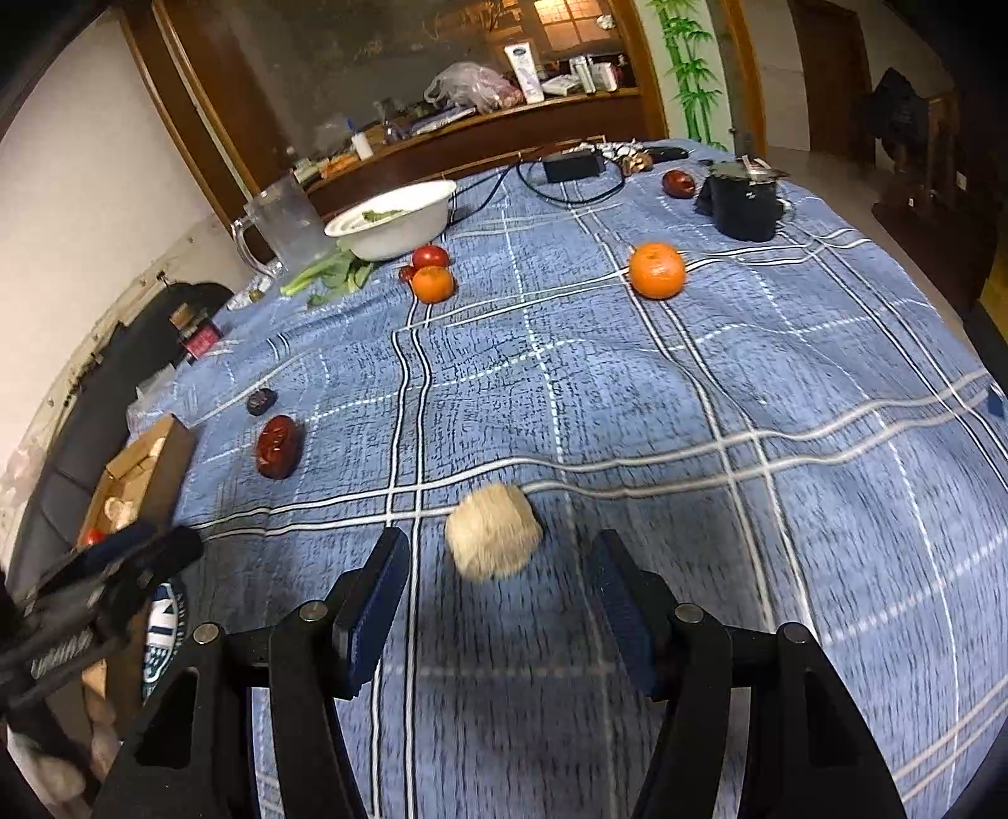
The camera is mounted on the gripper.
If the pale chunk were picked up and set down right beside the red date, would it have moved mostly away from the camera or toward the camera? Away from the camera
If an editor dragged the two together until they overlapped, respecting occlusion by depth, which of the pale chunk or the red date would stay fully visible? The pale chunk
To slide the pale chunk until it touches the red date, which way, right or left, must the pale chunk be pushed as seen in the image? Right
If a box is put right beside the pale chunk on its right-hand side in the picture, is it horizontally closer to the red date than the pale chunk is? Yes
